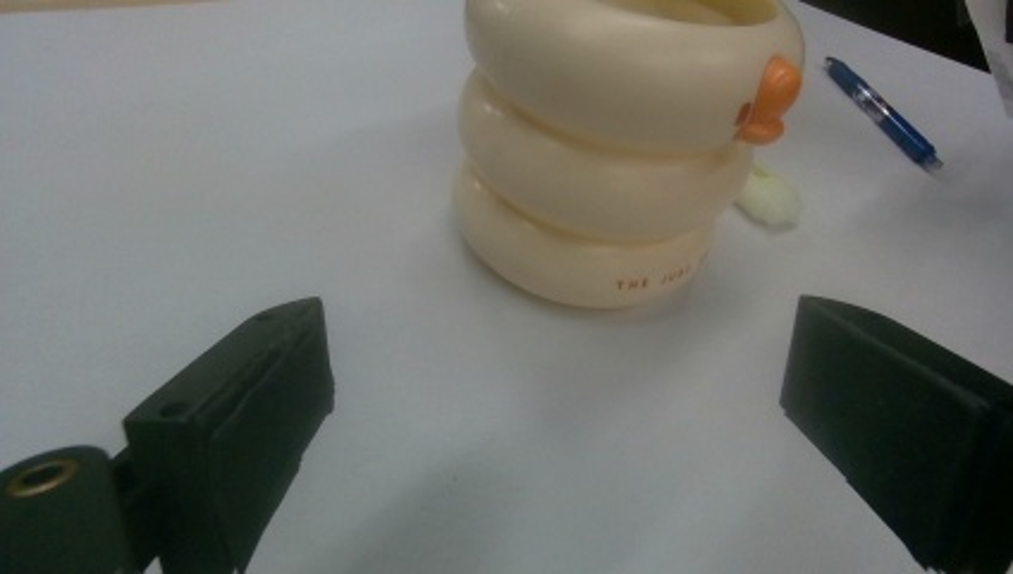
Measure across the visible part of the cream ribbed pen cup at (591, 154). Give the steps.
Actual size ≈ 8.9 cm
Endpoints: (467, 154), (751, 154)
Apparent size = 751 − 467 = 284 px
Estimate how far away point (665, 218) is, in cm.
15.6
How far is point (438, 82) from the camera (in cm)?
29.9
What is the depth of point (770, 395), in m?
0.18
